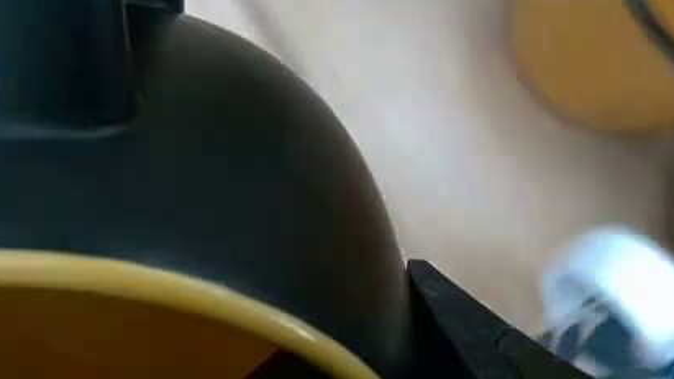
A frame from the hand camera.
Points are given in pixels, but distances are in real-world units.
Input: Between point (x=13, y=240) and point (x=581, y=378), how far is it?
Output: About 6.2 cm.
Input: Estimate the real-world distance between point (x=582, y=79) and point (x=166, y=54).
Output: It comes to 17.5 cm.
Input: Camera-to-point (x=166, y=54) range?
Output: Looks like 7.5 cm.
